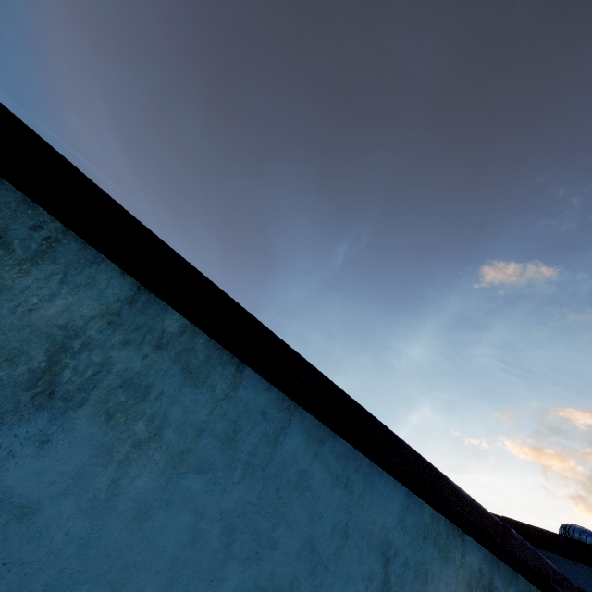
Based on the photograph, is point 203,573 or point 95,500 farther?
point 203,573

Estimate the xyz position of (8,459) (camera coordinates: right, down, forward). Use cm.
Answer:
(-123, 70, 126)

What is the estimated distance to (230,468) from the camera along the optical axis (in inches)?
67.6

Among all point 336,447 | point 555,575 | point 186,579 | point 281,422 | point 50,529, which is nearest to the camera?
point 50,529

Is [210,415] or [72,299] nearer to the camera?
[72,299]

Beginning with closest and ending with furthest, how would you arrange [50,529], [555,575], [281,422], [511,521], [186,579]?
[50,529]
[186,579]
[281,422]
[555,575]
[511,521]

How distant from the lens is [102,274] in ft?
5.34

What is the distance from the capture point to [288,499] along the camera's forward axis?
184cm

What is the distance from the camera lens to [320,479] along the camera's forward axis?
6.54 ft

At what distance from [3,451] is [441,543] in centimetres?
301

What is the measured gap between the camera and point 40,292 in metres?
1.46

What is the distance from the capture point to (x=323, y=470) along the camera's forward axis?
79.6 inches

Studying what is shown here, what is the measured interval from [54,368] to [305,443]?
1.51 m

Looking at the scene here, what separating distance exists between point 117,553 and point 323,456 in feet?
4.02

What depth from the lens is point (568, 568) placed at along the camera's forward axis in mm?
4328

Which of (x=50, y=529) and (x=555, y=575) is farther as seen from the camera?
(x=555, y=575)

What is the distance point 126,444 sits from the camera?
1489 millimetres

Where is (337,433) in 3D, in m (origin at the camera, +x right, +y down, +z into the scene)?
(0.29, 0.98, 2.12)

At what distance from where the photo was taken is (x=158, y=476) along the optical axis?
1.53m

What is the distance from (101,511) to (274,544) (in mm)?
968

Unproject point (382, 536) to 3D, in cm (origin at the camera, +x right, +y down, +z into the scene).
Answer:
(62, 173, 213)

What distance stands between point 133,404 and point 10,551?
0.66 metres

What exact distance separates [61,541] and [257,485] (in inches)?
36.6
